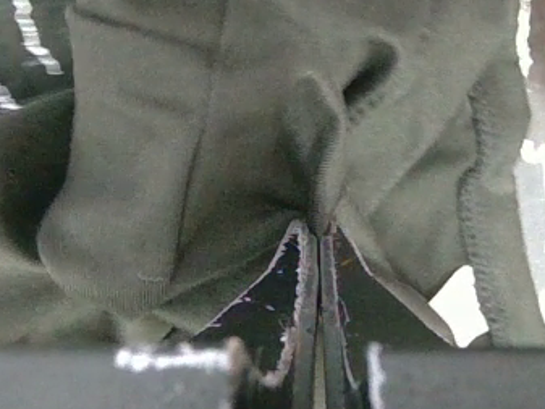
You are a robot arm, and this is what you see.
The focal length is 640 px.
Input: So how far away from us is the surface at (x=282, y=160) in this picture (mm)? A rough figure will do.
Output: 163
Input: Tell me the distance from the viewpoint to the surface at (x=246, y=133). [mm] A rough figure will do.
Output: 157
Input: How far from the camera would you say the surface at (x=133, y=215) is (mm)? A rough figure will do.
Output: 154
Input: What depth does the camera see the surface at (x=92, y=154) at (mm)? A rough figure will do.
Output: 148
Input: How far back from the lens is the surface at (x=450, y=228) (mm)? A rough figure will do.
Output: 192
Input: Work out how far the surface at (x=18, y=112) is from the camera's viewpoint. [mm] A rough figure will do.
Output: 141
